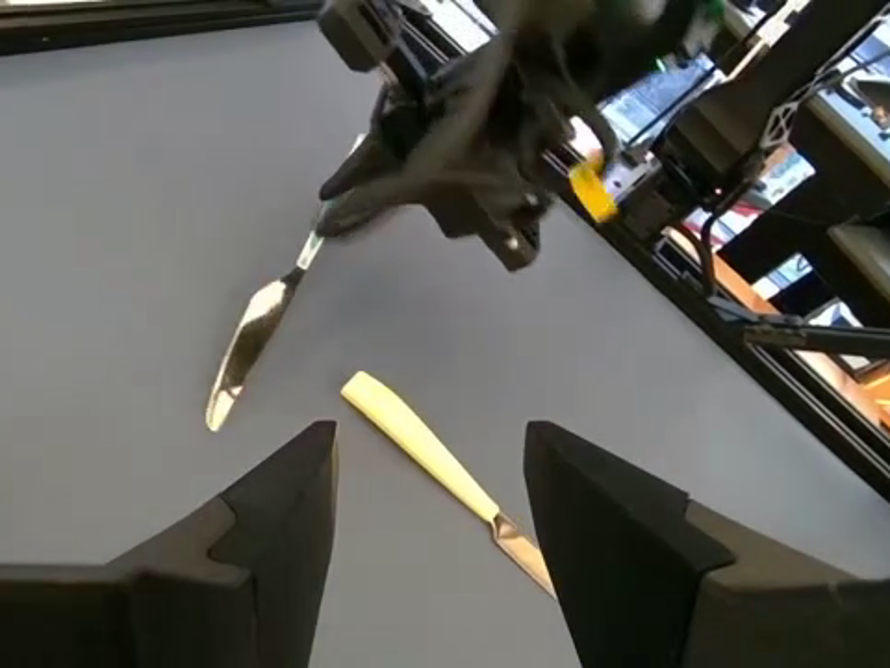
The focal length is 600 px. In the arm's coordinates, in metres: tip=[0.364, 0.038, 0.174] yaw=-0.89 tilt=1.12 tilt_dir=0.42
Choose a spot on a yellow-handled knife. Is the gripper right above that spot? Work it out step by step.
Yellow-handled knife: pixel (371, 398)
Where the gripper would land: (182, 656)
Offset right in the image ≈ 0.072 m
Offset up in the image ≈ 0.133 m
Image right, in the arm's axes = (cos(yaw), sin(yaw)) = (cos(-0.89), sin(-0.89)) = (0.629, -0.777)
Image up, in the arm's axes = (-sin(yaw), cos(yaw)) = (0.777, 0.629)
Move = offset right × image right + offset up × image up = 0.072 × (0.629, -0.777) + 0.133 × (0.777, 0.629) = (0.149, 0.028) m
Goal = tip + move = (0.364, 0.038) + (0.149, 0.028) = (0.513, 0.066) m
Length of the move = √(0.149² + 0.028²) = 0.152 m
Lined up (within 0.02 m)? 0.152 ≥ 0.02, so no
